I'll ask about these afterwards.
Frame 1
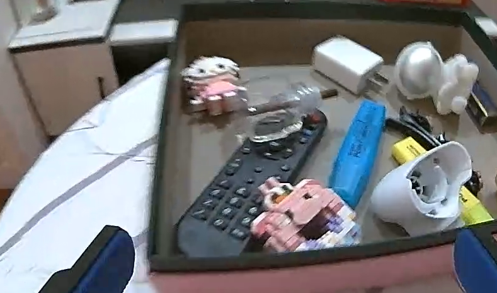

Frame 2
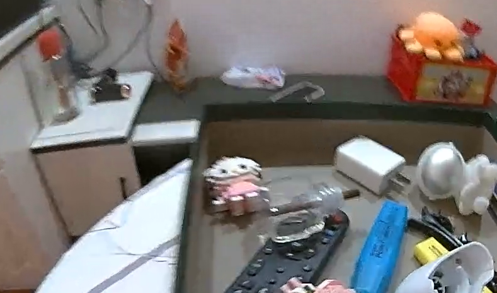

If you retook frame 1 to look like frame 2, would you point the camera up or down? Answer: up
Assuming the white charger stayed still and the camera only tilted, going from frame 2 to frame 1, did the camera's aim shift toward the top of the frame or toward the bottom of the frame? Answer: toward the bottom of the frame
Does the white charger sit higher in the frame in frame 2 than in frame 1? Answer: no
